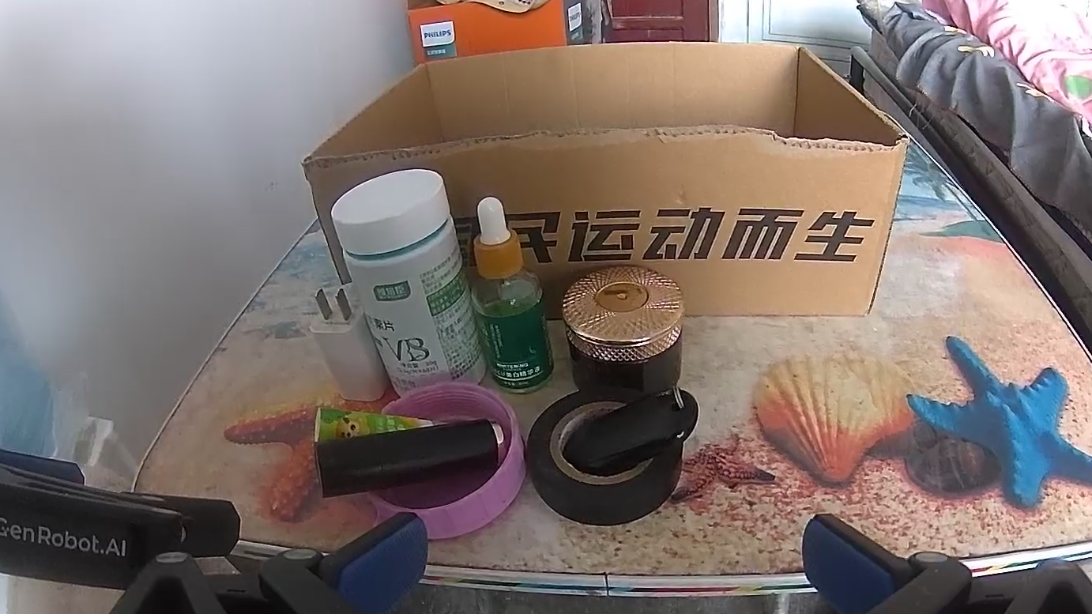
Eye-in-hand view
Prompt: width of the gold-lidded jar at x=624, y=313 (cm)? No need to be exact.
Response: Close to 5 cm.

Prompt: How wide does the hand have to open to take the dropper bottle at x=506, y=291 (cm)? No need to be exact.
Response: About 3 cm, judging by the image.

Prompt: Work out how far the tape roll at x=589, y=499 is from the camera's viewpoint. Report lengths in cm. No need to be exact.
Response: Depth: 23 cm.

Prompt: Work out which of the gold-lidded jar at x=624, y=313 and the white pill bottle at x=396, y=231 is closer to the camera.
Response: It looks like the white pill bottle is nearer.

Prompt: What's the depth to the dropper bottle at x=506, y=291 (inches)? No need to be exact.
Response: Roughly 10 in.

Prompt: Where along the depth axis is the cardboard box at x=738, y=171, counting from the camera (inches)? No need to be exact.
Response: Around 10 in.

